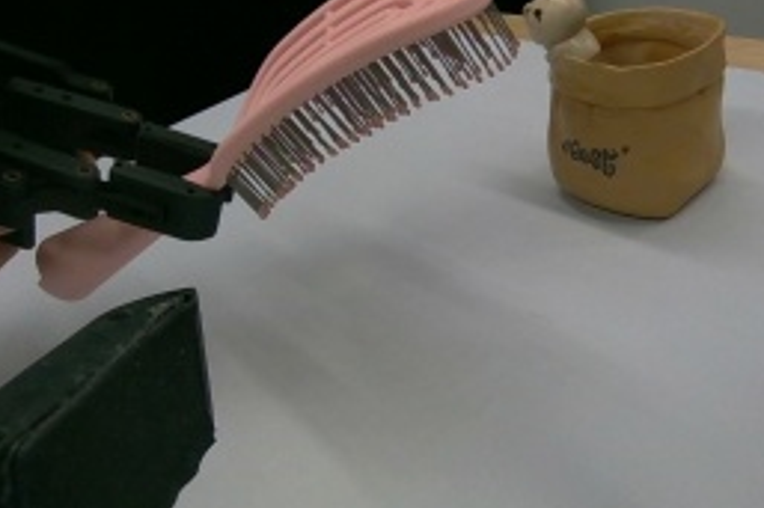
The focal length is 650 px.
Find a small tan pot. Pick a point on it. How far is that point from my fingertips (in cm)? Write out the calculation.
Where the fingertips would meet: at (513, 316), depth ≈ 11.2 cm
Small tan pot: at (637, 111), depth ≈ 27.0 cm
Forward = object depth - fingertip depth = 27.0 - 11.2 = 15.8 cm
Right of the fingertips ≈ 6.5 cm
Down from the fingertips ≈ -7.4 cm
Distance = √(forward² + right² + down²) = √(15.8² + 6.5² + (-7.4)²) = 18.6 cm
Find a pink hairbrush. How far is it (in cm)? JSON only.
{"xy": [343, 51], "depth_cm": 19.8}
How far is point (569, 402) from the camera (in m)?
0.231
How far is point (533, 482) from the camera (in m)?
0.208
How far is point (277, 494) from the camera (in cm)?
22.6
